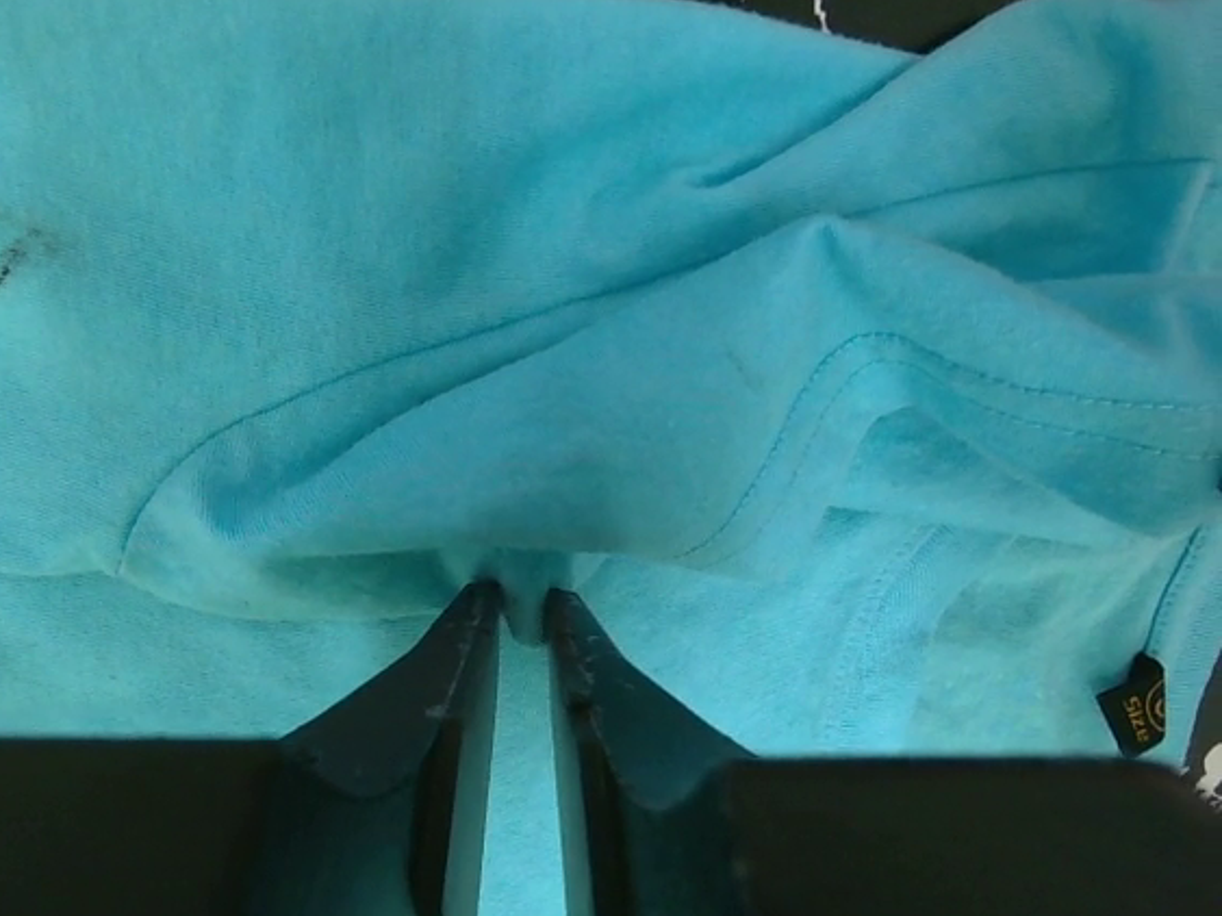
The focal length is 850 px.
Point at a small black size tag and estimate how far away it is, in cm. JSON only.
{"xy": [1131, 708], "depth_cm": 18.4}
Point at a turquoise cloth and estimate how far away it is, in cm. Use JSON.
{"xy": [274, 311], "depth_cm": 12.5}
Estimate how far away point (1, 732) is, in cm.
13.8
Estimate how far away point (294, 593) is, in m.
0.134
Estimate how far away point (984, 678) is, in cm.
18.0
